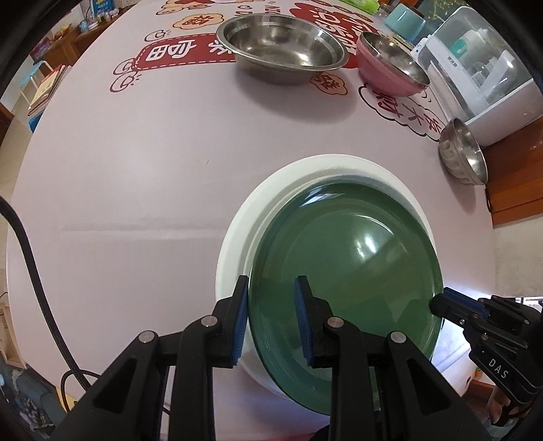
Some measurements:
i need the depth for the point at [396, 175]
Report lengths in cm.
Close to 20.6 cm.

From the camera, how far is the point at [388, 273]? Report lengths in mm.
Roughly 150 mm from the viewpoint.

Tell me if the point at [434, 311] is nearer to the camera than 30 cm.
yes

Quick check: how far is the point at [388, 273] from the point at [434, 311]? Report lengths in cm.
About 6.4 cm apart.

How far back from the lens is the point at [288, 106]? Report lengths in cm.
Its depth is about 19.4 cm.

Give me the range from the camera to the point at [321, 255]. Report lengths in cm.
It's 14.1 cm away.

